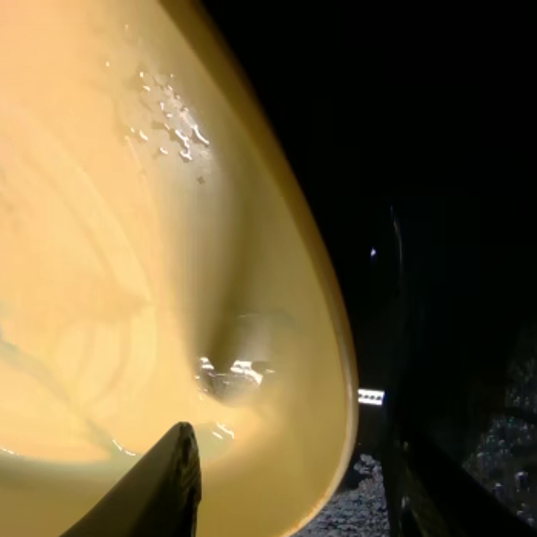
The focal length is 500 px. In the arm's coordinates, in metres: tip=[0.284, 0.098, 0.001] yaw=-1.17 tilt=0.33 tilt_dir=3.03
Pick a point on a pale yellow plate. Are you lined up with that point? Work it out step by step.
Pale yellow plate: at (131, 222)
Spot straight below the gripper: (284, 424)
Gap right in the picture ≈ -0.028 m
Gap up in the picture ≈ 0.040 m
Picture right, in the arm's axes = (cos(yaw), sin(yaw)) = (cos(-1.17), sin(-1.17)) = (0.390, -0.921)
Picture up, in the arm's axes = (-sin(yaw), cos(yaw)) = (0.921, 0.390)
Move = gap right * picture right + gap up * picture up = -0.028 * (0.390, -0.921) + 0.040 * (0.921, 0.390) = (0.026, 0.041) m
Goal = tip + move = (0.284, 0.098) + (0.026, 0.041) = (0.310, 0.139) m
Distance to move = sqrt(0.026^2 + 0.041^2) = 0.049 m
Lined up (within 0.02 m)? 0.049 >= 0.02, so no
